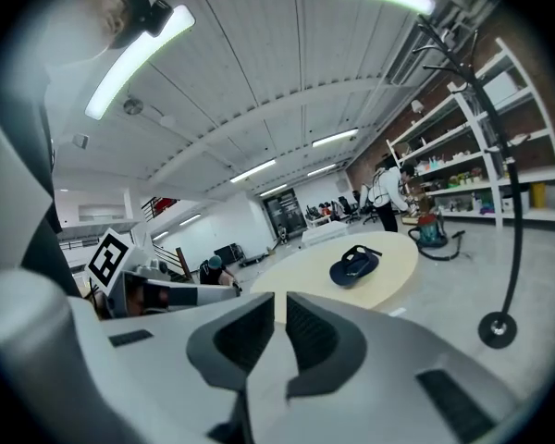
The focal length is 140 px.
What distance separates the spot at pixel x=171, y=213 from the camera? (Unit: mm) 4352 millimetres.
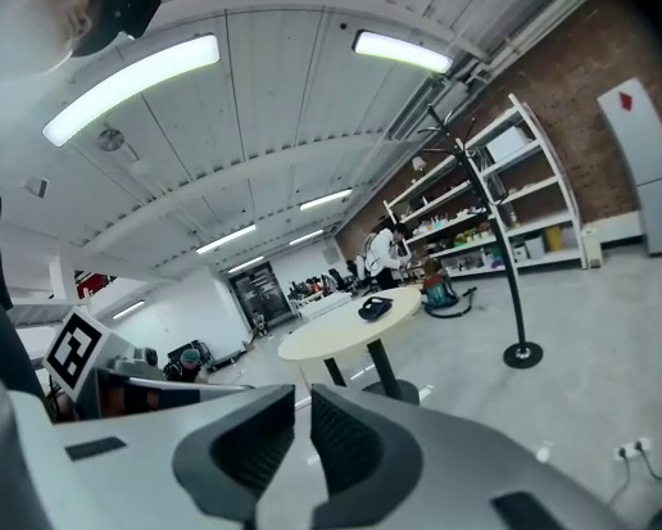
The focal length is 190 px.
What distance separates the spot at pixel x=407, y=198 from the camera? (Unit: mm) 3910 millimetres.
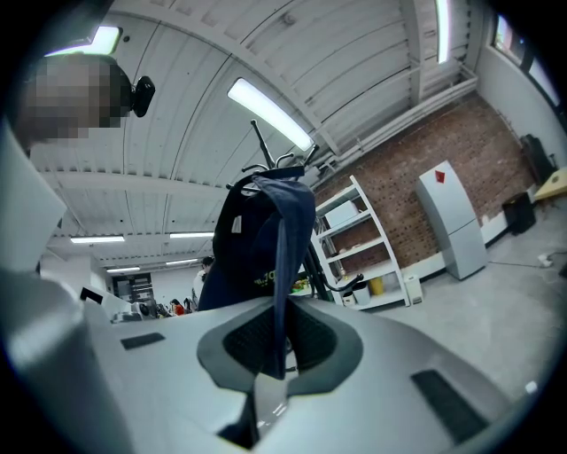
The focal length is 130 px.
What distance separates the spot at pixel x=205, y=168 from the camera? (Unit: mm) 1794 millimetres.
